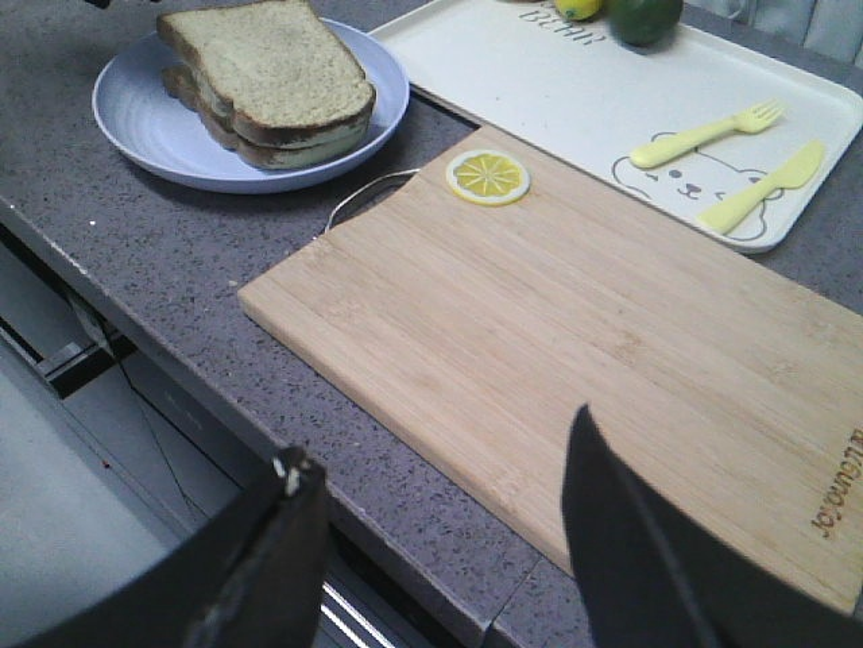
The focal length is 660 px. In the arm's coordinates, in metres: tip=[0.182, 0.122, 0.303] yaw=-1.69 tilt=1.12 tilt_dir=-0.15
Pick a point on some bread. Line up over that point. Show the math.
Bread: pixel (271, 80)
Where the gripper would land: below the picture
Gap right in the picture ~ -0.101 m
Gap up in the picture ~ 0.367 m
Picture right, in the arm's axes = (cos(yaw), sin(yaw)) = (cos(-1.69), sin(-1.69)) = (-0.119, -0.993)
Picture up, in the arm's axes = (-sin(yaw), cos(yaw)) = (0.993, -0.119)
Move = gap right * picture right + gap up * picture up = -0.101 * (-0.119, -0.993) + 0.367 * (0.993, -0.119) = (0.376, 0.057) m
Target = tip + move = (0.182, 0.122) + (0.376, 0.057) = (0.558, 0.179) m
Distance to move = sqrt(0.376**2 + 0.057**2) = 0.380 m
Lined up to begin with (within 0.02 m)? 0.380 >= 0.02, so no
